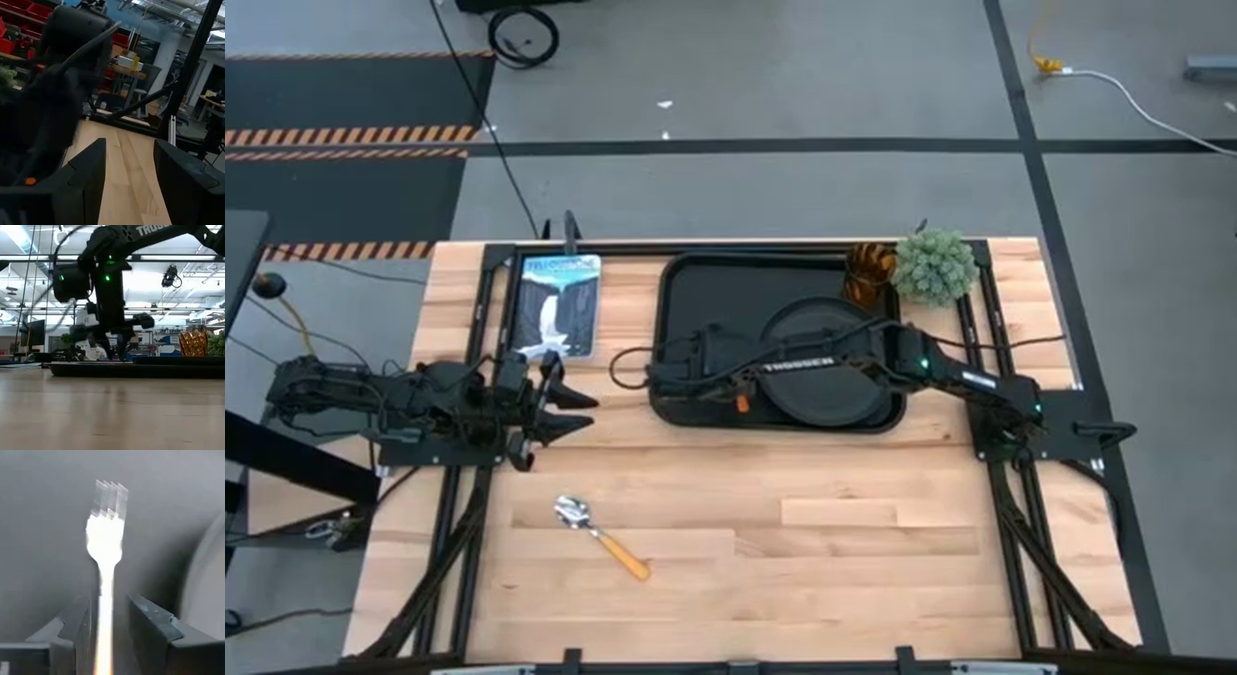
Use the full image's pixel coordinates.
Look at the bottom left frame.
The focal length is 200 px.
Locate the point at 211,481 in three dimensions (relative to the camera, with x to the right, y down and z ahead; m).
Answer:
(0.096, -0.079, 0.208)

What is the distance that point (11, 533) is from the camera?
0.141 metres

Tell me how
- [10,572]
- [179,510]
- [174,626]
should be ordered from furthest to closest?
[179,510] → [10,572] → [174,626]

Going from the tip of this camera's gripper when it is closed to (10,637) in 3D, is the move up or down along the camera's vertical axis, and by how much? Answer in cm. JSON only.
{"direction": "down", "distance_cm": 3.1}

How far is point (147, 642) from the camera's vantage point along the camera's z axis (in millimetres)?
80

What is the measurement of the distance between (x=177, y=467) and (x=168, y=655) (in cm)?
18.6

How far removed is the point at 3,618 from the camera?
12.8 centimetres

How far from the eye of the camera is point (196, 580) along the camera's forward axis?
0.566ft

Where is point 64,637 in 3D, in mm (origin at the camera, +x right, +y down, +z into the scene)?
(-14, 22, 59)

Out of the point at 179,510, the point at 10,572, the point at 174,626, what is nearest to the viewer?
the point at 174,626

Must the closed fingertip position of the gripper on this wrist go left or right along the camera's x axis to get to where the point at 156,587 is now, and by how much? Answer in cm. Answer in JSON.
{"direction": "right", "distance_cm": 3.6}

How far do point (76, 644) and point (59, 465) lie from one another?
152mm

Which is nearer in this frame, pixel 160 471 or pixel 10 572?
pixel 10 572

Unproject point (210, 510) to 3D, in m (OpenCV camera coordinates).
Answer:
(0.091, -0.049, 0.199)

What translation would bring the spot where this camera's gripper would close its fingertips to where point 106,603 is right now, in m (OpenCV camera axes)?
(-0.004, 0.012, 0.039)

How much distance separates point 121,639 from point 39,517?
0.359 ft

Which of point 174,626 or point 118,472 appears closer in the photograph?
point 174,626

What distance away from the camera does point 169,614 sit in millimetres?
81

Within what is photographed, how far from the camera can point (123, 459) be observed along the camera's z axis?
7.19 inches

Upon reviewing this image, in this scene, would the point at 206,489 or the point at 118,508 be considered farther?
the point at 206,489

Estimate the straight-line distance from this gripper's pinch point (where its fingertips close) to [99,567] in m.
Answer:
0.048

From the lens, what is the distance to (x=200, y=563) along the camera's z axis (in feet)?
0.540

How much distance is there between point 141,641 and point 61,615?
3.6cm

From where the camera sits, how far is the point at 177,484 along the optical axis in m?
0.195

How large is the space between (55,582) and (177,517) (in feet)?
0.399

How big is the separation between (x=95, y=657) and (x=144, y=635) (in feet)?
0.228

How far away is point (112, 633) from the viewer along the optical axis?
0.478ft
